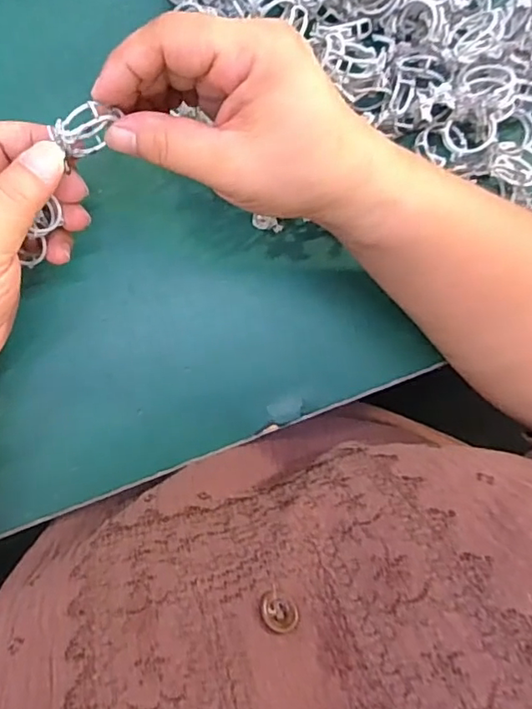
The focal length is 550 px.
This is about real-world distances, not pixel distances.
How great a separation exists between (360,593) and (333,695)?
0.03m

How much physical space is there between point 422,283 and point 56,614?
0.663 feet

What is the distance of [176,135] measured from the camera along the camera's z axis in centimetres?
20.8

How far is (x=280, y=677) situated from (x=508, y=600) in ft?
0.24

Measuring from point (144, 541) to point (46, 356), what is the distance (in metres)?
0.12

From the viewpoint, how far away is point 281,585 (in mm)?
209

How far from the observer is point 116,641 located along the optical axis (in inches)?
7.52

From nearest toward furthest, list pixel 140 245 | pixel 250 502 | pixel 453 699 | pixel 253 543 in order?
pixel 453 699, pixel 253 543, pixel 250 502, pixel 140 245

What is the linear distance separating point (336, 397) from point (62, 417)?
0.485 feet

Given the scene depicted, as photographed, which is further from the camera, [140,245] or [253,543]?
[140,245]

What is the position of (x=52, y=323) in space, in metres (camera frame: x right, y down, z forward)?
(-0.121, -0.018, 0.283)

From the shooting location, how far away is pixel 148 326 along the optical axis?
0.969 ft

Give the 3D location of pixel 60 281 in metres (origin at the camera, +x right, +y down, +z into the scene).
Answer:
(-0.117, -0.042, 0.284)

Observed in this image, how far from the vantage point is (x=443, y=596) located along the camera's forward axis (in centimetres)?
20.0

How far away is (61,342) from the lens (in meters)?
0.28

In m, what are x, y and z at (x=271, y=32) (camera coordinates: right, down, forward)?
(-0.001, -0.116, 0.189)

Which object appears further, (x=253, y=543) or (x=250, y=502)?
(x=250, y=502)

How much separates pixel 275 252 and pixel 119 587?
0.18 m

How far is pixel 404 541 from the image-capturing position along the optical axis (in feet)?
0.71

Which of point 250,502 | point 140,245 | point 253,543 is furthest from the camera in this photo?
point 140,245

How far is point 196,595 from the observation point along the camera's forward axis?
206 millimetres

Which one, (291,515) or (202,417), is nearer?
(291,515)

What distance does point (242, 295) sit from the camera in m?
0.31
